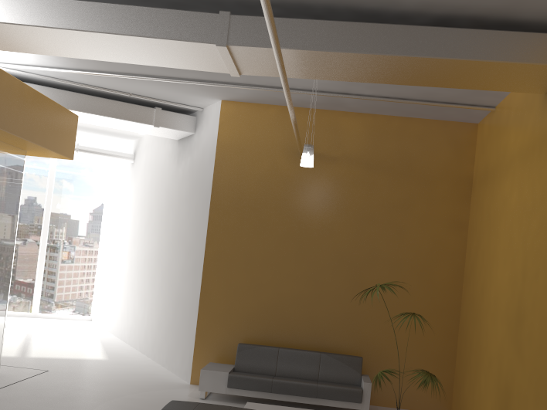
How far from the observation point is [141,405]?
347 inches

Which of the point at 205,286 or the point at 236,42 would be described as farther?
the point at 205,286

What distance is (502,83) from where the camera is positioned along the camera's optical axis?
6.96 meters

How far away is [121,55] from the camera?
7345mm

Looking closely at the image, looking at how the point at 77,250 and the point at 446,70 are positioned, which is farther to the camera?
the point at 77,250

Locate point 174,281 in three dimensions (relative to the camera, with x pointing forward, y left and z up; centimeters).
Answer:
(1200, 174, -134)

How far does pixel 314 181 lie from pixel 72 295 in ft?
31.1

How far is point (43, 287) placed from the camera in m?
17.4

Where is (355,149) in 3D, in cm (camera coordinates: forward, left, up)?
(1074, -128, 87)

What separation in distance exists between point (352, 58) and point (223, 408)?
12.6ft

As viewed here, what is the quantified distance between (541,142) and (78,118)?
7.73 m

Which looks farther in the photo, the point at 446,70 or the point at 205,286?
the point at 205,286

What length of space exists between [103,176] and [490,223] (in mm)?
11766

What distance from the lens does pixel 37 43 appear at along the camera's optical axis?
23.9ft

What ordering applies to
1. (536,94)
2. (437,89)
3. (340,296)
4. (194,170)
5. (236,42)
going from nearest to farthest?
(236,42) < (536,94) < (437,89) < (340,296) < (194,170)

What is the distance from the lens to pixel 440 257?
10477 millimetres

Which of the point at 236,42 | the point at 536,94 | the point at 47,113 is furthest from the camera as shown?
the point at 47,113

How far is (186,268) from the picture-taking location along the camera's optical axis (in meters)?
11.5

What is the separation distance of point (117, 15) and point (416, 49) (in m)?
2.84

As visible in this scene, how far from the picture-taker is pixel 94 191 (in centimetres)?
1806

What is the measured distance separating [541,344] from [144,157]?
34.2ft

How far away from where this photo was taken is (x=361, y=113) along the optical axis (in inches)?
424

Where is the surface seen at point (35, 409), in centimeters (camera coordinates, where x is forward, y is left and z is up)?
(808, 282, -242)
